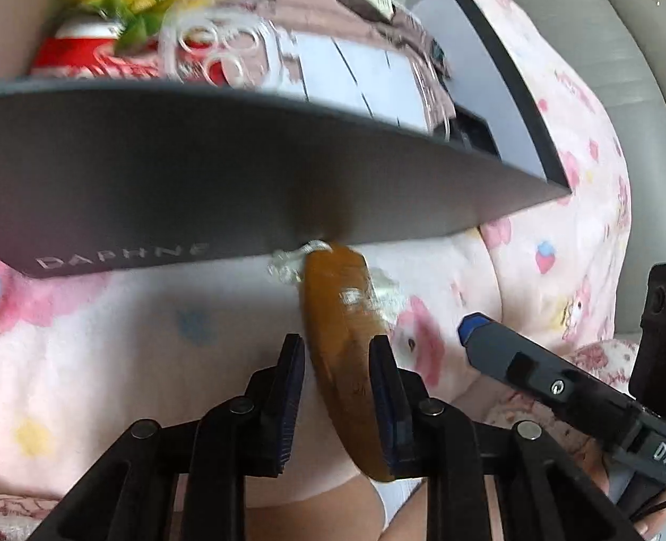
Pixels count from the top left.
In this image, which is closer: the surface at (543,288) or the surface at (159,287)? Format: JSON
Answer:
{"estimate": "surface at (159,287)"}
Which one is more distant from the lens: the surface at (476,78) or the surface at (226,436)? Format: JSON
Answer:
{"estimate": "surface at (476,78)"}
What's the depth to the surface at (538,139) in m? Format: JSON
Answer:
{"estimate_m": 0.18}
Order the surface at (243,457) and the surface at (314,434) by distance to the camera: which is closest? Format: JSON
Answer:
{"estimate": "surface at (243,457)"}
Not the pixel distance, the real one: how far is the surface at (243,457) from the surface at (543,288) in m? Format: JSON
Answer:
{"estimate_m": 0.30}
